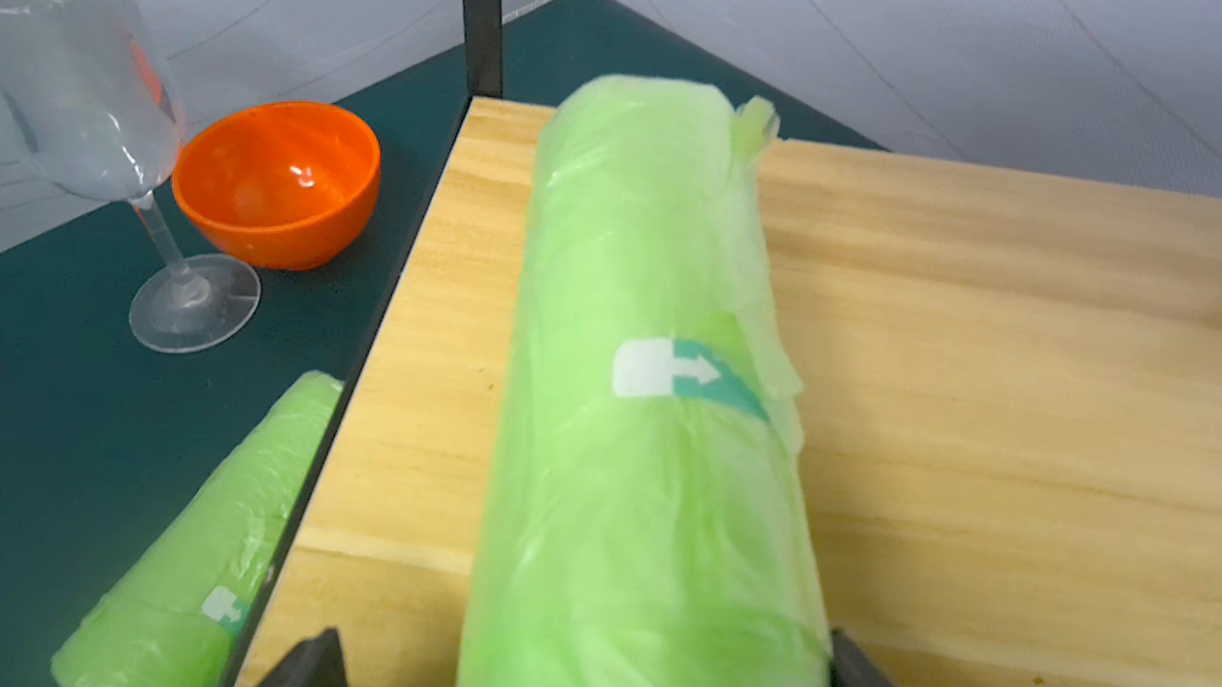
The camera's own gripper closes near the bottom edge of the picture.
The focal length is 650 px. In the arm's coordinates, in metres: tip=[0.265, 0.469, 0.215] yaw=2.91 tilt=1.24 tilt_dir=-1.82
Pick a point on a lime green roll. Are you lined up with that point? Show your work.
Lime green roll: pixel (640, 466)
Going straight down, the gripper lands at: (561, 680)
Gap right in the picture ≈ 0.008 m
Gap up in the picture ≈ 0.015 m
Picture right, in the arm's axes = (cos(yaw), sin(yaw)) = (cos(2.91), sin(2.91)) = (-0.973, 0.230)
Picture up, in the arm's axes = (-sin(yaw), cos(yaw)) = (-0.230, -0.973)
Move = gap right × picture right + gap up × picture up = 0.008 × (-0.973, 0.230) + 0.015 × (-0.230, -0.973) = (-0.011, -0.013) m
New position = tip + move = (0.265, 0.469) + (-0.011, -0.013) = (0.254, 0.456) m
Length of the move = √((-0.011)² + (-0.013)²) = 0.017 m
Lined up (within 0.02 m)? 0.017 < 0.02, so yes
